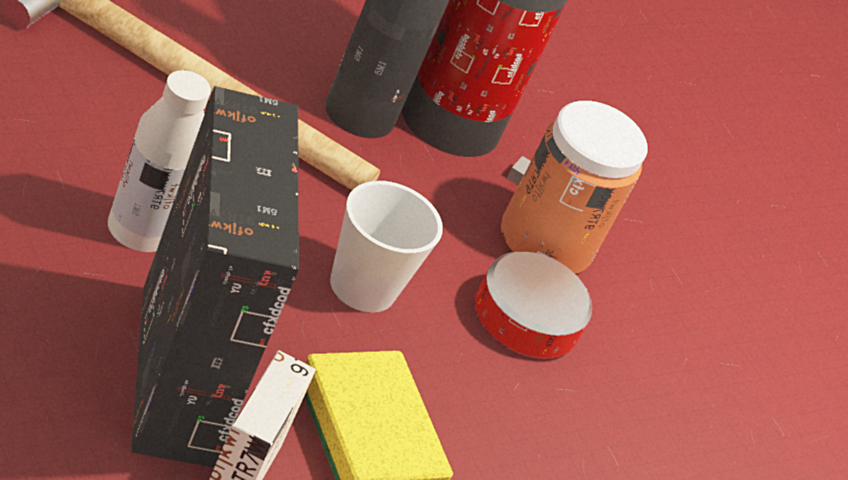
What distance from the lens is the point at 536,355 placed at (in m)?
1.491

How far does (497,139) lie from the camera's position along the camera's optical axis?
5.423 ft

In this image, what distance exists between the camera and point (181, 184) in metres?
1.339

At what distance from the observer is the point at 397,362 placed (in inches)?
55.40

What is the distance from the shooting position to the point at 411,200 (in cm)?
147.1

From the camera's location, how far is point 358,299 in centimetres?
146.3

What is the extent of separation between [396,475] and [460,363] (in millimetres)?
159

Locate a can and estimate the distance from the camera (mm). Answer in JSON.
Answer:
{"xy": [533, 305], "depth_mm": 1486}

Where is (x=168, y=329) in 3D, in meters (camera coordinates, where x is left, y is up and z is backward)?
(0.161, -0.056, -1.259)

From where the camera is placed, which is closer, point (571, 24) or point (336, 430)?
point (336, 430)

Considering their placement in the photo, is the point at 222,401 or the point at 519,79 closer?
the point at 222,401

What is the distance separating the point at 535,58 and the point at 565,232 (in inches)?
5.95

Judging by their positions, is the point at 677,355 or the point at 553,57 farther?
the point at 553,57

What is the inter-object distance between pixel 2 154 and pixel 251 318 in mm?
333

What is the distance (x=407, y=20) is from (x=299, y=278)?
0.221 meters

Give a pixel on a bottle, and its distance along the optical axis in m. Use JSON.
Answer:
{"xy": [158, 162], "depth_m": 1.383}

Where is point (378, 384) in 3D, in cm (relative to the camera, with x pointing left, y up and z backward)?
(3.2, -10.0, -138.5)

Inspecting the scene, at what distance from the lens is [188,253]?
4.085 ft

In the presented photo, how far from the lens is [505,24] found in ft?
5.086
